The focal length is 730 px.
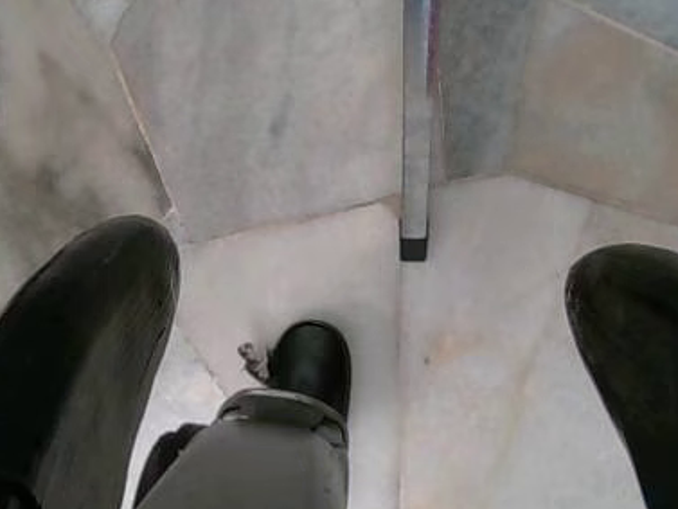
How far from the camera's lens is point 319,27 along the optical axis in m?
0.627

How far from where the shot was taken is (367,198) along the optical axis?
0.627 m

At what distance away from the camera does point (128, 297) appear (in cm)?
8.3

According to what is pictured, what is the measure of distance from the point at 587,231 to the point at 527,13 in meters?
0.185

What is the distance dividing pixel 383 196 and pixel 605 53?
0.695 ft

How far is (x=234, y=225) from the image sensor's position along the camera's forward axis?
641 mm

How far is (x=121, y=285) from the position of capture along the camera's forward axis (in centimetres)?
8.2

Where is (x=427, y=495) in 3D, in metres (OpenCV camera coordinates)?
(0.077, 0.211, 0.632)

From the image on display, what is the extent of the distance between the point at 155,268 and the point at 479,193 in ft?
1.796

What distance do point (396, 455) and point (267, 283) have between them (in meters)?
0.190

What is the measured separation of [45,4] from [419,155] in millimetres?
364

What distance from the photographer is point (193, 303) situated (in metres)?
0.648

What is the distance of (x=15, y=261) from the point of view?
0.663 metres

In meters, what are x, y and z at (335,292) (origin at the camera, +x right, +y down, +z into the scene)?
(-0.003, 0.033, 0.634)

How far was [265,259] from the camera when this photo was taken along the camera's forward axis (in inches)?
25.15

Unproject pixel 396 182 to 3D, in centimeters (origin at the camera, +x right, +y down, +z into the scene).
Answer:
(4.9, -6.1, 62.6)

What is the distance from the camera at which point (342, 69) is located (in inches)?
24.63

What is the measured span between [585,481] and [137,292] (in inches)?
24.05
